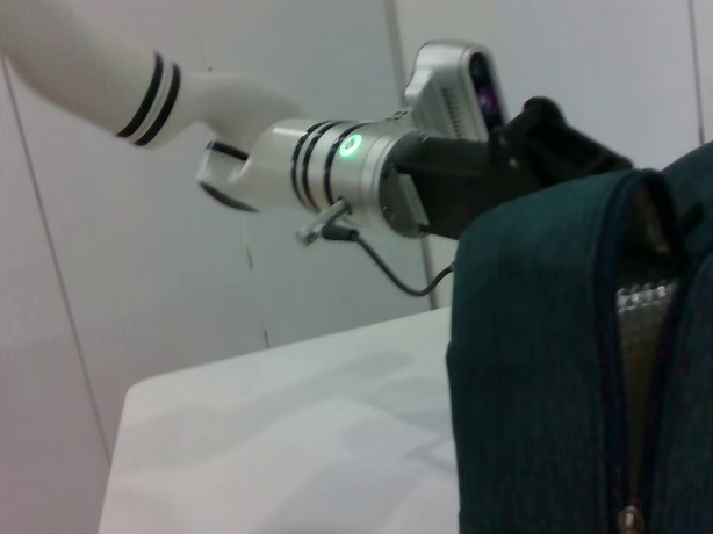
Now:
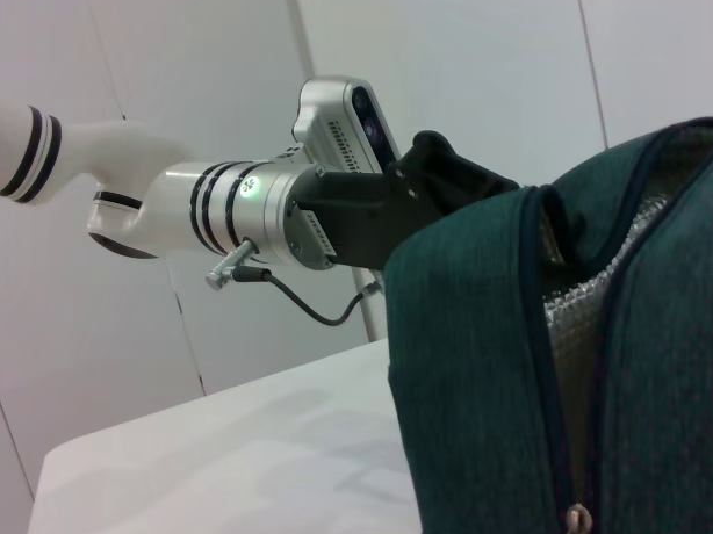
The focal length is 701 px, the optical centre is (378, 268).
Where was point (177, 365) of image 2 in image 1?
[246, 314]
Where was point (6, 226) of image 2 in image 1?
[97, 165]
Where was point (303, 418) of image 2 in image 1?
[379, 381]
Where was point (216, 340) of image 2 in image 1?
[286, 294]
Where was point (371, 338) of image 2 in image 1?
[433, 305]
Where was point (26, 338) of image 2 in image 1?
[108, 274]
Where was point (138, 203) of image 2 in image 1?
[246, 156]
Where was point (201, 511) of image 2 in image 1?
[280, 459]
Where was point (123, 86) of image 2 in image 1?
[218, 36]
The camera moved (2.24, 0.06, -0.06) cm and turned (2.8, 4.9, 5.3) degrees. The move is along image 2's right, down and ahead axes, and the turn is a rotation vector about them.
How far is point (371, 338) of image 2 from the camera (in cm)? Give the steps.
In image 1: (433, 305)
Lens distortion: small
With the camera's turn undone = (433, 305) rotated by (-2.8, -4.9, -5.3) degrees = (378, 337)
Shift in x = 378 - 371 = 7 px, too small to triangulate
Estimated depth ≈ 149.6 cm
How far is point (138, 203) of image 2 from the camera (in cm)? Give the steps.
In image 1: (246, 156)
Lens distortion: small
With the camera's turn undone = (246, 156) rotated by (-2.8, -4.9, -5.3) degrees = (175, 205)
Shift in x = 175 - 138 = 37 px
Pixels from centre = 175 - 378 = -203 px
Depth = (focal length × move right - pixels from centre × move ahead) / shift = (701 × 2.24 - (-203) × (-0.06)) / 37 = (1570.24 - 12.18) / 37 = 1558.06 / 37 = 42.1 cm
